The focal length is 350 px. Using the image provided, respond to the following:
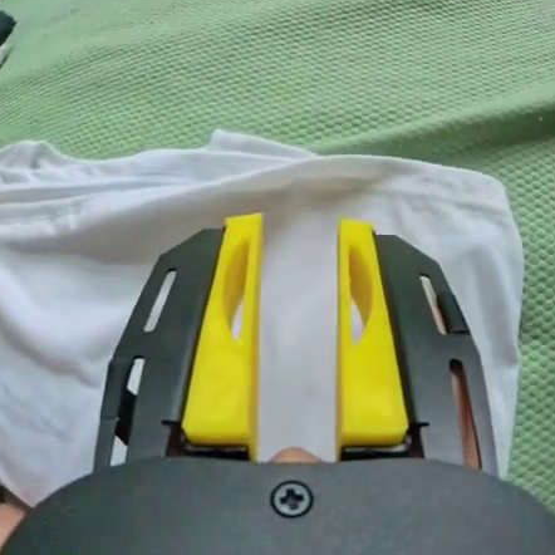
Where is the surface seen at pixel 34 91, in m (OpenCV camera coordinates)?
(-0.260, -0.184, 0.285)

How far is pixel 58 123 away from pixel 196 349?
12.23 inches

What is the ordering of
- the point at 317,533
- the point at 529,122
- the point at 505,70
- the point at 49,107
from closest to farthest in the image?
the point at 317,533, the point at 529,122, the point at 505,70, the point at 49,107

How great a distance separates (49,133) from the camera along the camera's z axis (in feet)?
0.89

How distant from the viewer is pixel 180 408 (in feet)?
0.22

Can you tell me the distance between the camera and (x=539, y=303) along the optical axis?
0.19m

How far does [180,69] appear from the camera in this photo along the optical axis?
26.7 cm

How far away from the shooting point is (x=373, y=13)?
25.8 cm

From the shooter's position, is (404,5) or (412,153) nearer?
(412,153)

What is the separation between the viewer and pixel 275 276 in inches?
8.41

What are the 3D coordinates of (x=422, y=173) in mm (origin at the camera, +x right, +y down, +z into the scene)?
(89, -62, 197)

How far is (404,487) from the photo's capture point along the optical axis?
0.161 feet

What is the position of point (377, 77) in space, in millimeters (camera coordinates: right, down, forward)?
(79, -157, 242)

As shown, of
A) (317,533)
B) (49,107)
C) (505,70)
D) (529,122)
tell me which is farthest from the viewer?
(49,107)

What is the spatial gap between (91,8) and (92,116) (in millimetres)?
202

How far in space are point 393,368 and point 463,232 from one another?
15.3 cm

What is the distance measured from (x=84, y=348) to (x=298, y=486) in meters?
0.22

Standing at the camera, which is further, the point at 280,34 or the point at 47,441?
the point at 280,34

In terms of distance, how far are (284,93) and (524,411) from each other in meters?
0.28

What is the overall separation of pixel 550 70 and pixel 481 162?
5.62 inches

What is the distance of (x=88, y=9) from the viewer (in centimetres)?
31.8

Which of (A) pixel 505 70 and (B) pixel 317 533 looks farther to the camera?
(A) pixel 505 70

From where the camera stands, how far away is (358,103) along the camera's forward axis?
0.24 m
